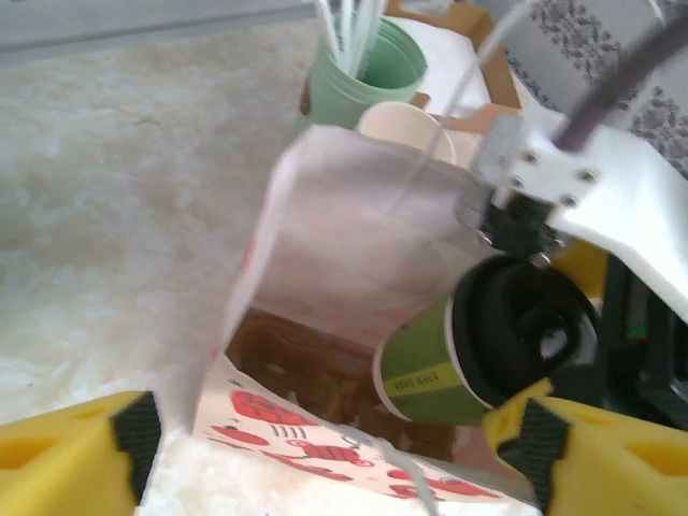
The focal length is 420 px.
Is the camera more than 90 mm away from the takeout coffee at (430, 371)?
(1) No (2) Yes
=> (2) Yes
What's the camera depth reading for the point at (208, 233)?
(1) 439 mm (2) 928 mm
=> (1) 439 mm
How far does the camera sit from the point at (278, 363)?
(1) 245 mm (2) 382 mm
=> (2) 382 mm
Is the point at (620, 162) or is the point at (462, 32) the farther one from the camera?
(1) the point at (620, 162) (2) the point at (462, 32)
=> (2) the point at (462, 32)
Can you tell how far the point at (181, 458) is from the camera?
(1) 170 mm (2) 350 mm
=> (2) 350 mm
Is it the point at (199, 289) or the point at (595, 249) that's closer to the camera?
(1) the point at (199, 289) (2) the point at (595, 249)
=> (2) the point at (595, 249)
